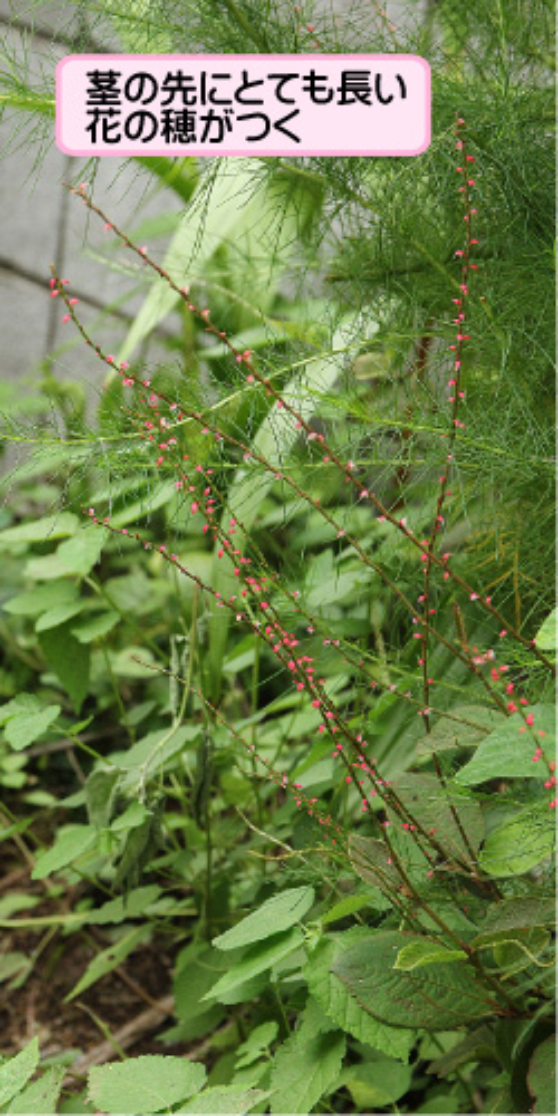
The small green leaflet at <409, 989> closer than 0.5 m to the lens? no
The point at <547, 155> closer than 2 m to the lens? yes
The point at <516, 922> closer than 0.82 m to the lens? no
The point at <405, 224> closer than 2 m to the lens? yes
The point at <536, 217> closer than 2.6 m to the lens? yes
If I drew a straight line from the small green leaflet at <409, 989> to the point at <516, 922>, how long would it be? Taking depth into account, the small green leaflet at <409, 989> and the point at <516, 922> are 3.1 in apart.
